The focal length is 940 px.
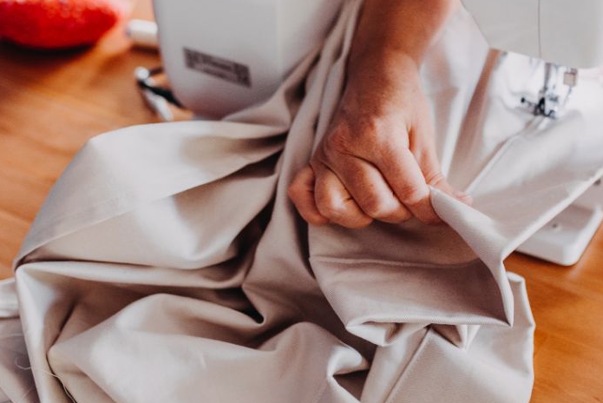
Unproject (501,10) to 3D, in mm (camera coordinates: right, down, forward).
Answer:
(172, -164, 791)

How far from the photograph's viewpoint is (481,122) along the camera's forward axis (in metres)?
0.91

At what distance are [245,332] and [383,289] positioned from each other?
13cm

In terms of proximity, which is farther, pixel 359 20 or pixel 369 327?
pixel 359 20

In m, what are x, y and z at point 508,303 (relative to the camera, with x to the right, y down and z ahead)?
(0.16, 0.08, 0.73)

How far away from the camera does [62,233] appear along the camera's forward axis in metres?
0.79

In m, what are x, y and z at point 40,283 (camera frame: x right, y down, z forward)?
(-0.22, 0.07, 0.82)

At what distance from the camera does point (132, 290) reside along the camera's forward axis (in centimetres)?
85

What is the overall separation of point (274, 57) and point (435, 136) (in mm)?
186

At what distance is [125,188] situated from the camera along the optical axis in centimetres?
81

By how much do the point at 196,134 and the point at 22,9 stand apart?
42cm

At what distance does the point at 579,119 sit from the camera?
0.89 meters

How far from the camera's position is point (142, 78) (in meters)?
1.15

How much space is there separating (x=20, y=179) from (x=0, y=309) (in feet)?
0.69

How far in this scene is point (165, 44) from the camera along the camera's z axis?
1.02m

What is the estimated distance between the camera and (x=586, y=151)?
0.86 m

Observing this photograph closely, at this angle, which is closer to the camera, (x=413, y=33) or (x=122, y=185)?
(x=122, y=185)

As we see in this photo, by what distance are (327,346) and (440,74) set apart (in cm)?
33

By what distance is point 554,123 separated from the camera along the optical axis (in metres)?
0.89

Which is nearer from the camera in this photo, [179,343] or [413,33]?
[179,343]

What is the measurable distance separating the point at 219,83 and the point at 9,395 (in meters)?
0.40
